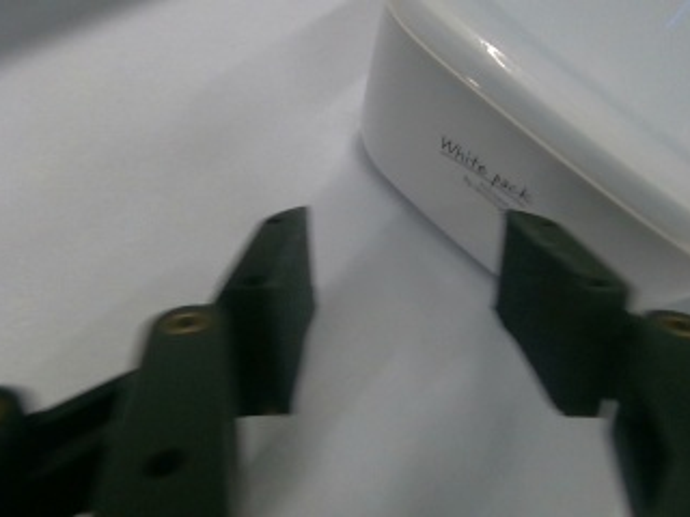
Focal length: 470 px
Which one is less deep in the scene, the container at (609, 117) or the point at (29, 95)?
The nearer one is the container at (609, 117).
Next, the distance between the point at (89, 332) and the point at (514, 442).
About 10.9 cm apart.
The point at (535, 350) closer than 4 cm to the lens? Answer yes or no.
no
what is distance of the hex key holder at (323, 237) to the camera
I'd need a view that shows the hex key holder, and this one doesn't.
